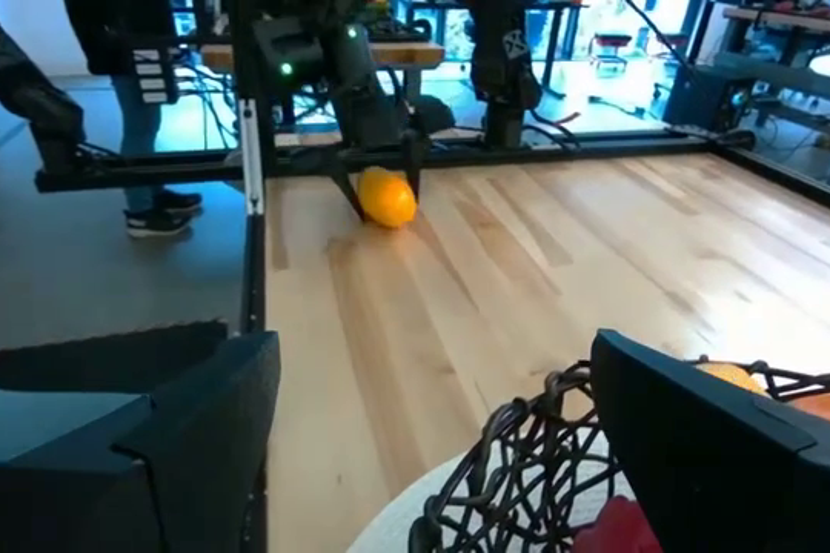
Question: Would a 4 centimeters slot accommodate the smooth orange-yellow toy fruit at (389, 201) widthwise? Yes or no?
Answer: No.

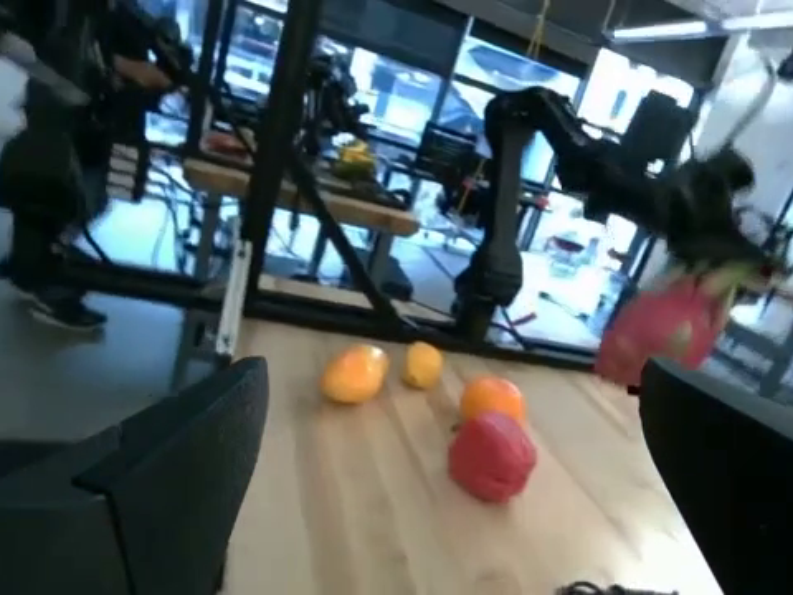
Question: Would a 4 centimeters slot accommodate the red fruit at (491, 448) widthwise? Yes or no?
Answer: No.

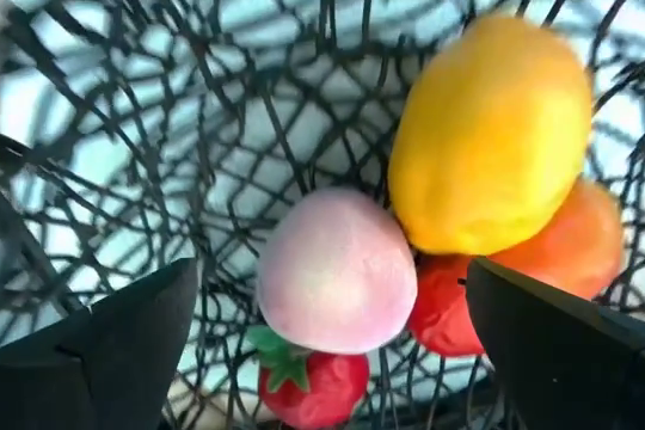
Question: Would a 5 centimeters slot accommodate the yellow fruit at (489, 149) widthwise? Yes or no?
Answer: No.

